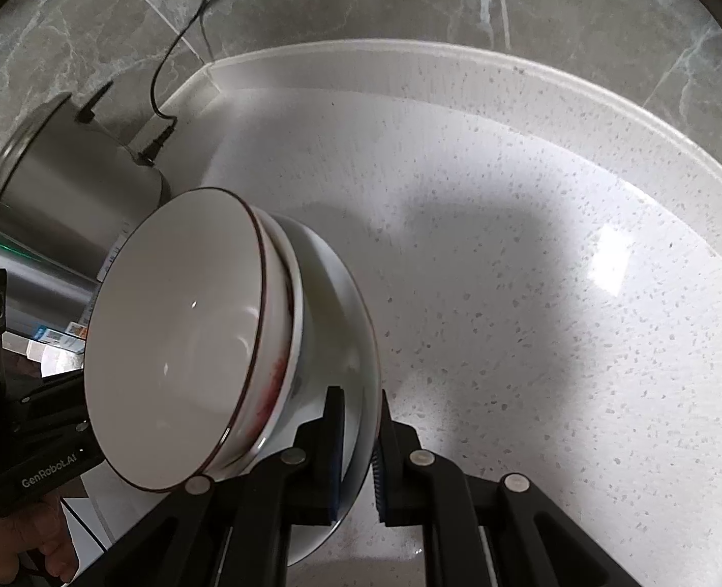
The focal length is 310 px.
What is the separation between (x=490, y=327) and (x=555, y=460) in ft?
0.278

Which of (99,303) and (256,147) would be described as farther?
(256,147)

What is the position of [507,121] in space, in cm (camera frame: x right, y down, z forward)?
(11.8, -14.1, 20.5)

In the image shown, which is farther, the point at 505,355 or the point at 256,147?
the point at 256,147

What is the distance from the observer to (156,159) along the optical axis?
0.391 metres

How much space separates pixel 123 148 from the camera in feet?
0.726

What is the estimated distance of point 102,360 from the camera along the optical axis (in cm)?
11.6

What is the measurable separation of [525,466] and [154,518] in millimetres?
164

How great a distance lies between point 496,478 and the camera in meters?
0.132

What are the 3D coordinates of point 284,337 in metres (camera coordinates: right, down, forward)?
(-0.024, 0.013, 0.094)

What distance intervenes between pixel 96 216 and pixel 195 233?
16.3cm

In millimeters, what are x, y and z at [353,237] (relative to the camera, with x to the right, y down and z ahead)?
(-5, -39, 213)

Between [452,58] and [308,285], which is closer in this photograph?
[308,285]

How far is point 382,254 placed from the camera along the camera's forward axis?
0.201 m

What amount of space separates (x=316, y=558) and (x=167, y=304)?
17.5cm

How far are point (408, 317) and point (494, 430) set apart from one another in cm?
8.2

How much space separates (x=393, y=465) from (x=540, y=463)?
4.36 inches

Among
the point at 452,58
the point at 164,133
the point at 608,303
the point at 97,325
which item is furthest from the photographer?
the point at 164,133

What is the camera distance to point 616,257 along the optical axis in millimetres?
150

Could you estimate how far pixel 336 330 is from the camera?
11.3 cm

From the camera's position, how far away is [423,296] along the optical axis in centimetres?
18.3

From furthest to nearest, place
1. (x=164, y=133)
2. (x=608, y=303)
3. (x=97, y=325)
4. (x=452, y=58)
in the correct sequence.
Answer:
(x=164, y=133) > (x=452, y=58) > (x=608, y=303) > (x=97, y=325)

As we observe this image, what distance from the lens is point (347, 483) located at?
9.0cm
